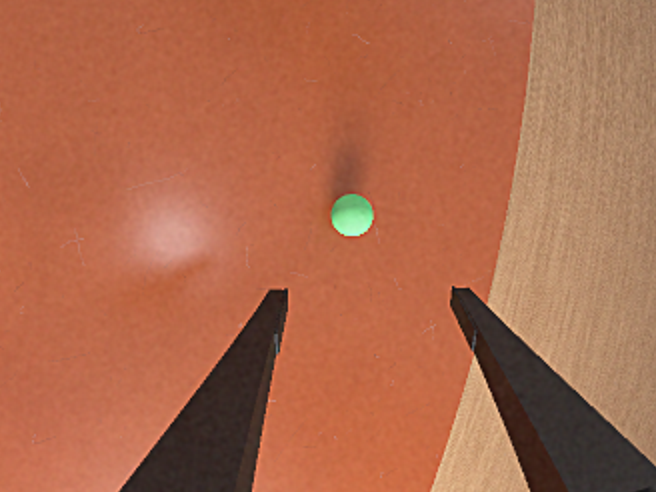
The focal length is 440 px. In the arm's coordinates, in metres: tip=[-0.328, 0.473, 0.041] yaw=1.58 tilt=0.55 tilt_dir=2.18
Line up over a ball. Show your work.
Ball: pixel (353, 215)
Going straight down, the gripper lands at: (274, 266)
Error right in the picture ≈ 0.044 m
Error up in the picture ≈ 0.034 m
Picture right, in the arm's axes = (cos(yaw), sin(yaw)) = (cos(1.58), sin(1.58)) = (-0.009, 1.000)
Picture up, in the arm's axes = (-sin(yaw), cos(yaw)) = (-1.000, -0.009)
Move = error right × picture right + error up × picture up = 0.044 × (-0.009, 1.000) + 0.034 × (-1.000, -0.009) = (-0.034, 0.044) m
New position = tip + move = (-0.328, 0.473) + (-0.034, 0.044) = (-0.362, 0.517) m
Length of the move = √((-0.034)² + 0.044²) = 0.056 m
Lined up to begin with (within 0.02 m)? 0.056 ≥ 0.02, so no
